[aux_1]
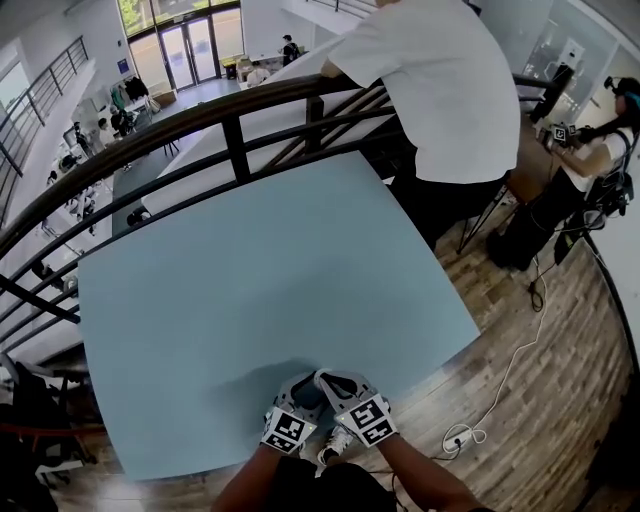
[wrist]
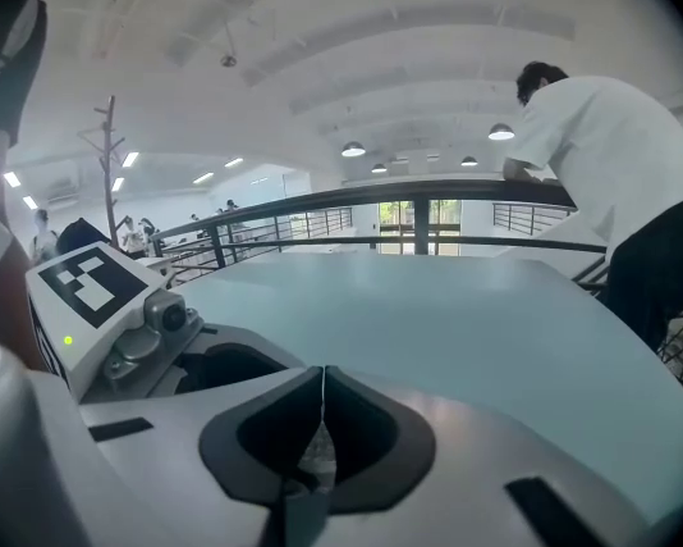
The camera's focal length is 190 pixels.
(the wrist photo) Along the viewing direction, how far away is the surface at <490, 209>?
About 17.2 feet.
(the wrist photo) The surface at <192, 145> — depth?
About 8.0 feet.
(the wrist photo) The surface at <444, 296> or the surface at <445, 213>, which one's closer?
The surface at <444, 296>.
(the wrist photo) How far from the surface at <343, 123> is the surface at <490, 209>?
About 16.8 feet.
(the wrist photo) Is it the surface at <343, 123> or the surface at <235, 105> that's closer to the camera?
The surface at <235, 105>.
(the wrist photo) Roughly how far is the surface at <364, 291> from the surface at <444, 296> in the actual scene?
About 0.6 feet.
